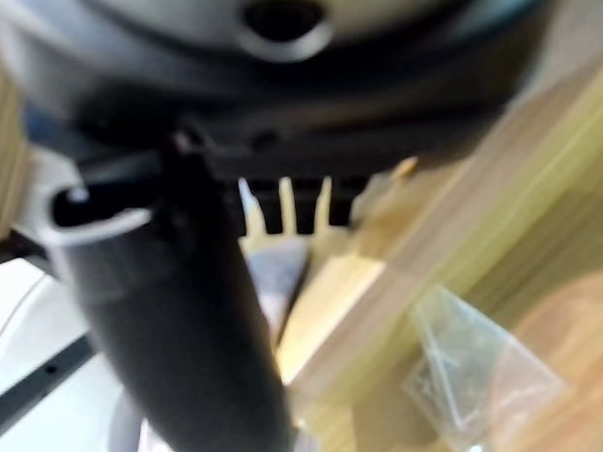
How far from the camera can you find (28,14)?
0.038 metres

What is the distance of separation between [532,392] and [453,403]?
0.234ft

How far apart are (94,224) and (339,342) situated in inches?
3.62

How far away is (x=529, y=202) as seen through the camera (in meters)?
0.276

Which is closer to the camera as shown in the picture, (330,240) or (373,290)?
(373,290)

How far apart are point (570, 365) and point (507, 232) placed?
0.429 ft

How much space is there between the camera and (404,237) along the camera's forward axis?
96mm

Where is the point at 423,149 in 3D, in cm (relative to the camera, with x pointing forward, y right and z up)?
(6.1, 2.6, 1.6)

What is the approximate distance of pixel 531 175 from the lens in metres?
0.266

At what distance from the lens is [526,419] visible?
19.7 cm

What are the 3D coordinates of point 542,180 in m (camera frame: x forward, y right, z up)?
(0.265, 0.218, 0.041)

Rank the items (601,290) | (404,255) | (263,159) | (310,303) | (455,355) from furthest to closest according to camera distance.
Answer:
(455,355) > (601,290) > (310,303) > (404,255) > (263,159)

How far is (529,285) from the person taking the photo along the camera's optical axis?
25.4 centimetres

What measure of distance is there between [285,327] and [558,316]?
217mm

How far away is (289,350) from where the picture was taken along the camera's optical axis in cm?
13.0

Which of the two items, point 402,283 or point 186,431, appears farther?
point 402,283

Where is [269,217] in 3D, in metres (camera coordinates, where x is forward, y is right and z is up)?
(0.117, -0.013, 0.003)

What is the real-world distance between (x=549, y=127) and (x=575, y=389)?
19.8cm

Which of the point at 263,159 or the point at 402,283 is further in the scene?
the point at 402,283

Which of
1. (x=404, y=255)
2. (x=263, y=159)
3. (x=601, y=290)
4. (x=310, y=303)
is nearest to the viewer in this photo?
(x=263, y=159)

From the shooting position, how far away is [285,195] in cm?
16.6

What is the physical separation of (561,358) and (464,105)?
243 mm

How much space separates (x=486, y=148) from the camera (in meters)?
0.083
